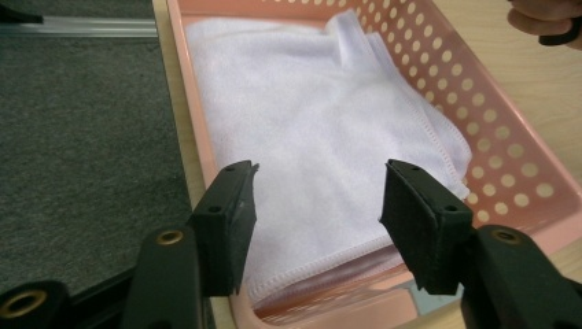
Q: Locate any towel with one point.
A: (309, 117)
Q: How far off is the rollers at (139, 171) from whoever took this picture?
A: No rollers visible
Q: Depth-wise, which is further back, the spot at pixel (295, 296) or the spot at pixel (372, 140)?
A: The spot at pixel (372, 140)
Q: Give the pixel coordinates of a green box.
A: No green box in view
